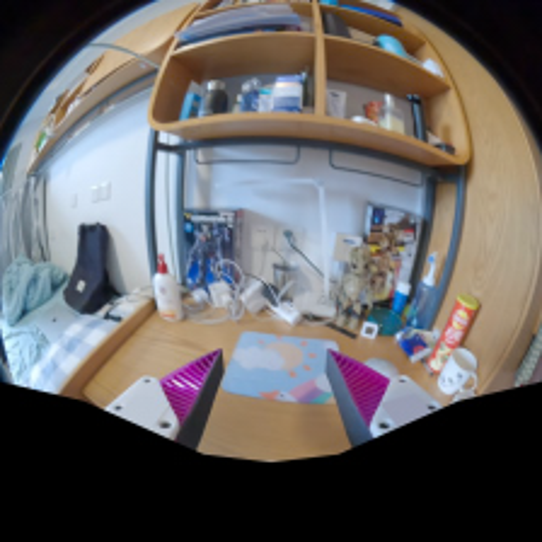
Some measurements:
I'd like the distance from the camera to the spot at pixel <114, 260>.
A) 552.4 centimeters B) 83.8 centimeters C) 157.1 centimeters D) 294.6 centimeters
B
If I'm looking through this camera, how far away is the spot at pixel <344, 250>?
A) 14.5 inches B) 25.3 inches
B
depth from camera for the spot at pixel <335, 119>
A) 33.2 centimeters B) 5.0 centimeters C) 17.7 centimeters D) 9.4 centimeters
A
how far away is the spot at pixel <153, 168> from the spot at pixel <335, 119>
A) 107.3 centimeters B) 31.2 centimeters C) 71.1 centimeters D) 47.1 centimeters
D
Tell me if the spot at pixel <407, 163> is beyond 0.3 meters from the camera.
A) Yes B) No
A
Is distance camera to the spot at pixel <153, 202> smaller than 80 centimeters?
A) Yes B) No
A
